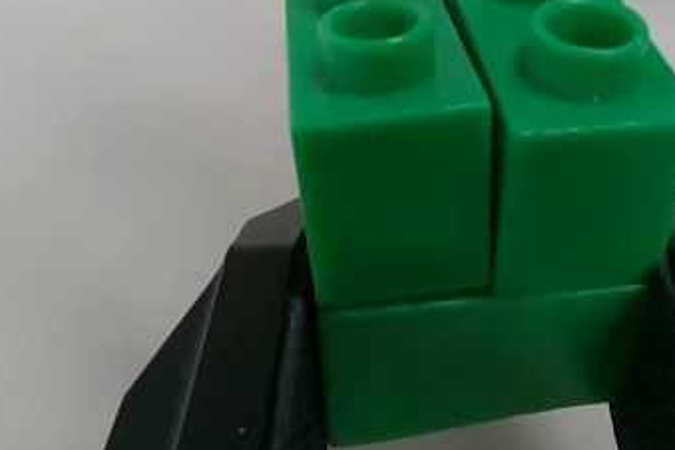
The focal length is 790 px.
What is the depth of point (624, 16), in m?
0.074
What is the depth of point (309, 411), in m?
0.071
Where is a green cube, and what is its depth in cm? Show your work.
Position in the image: (389, 102)
Opposite edges: (291, 130), (490, 108)
Apparent size = √((490 − 291)² + (130 − 108)²) = 200 px
Actual size ≈ 1.7 cm
Depth = focal length × actual size / apparent size = 790 × 1.7 / 200 = 6.7 cm
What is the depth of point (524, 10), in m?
0.082
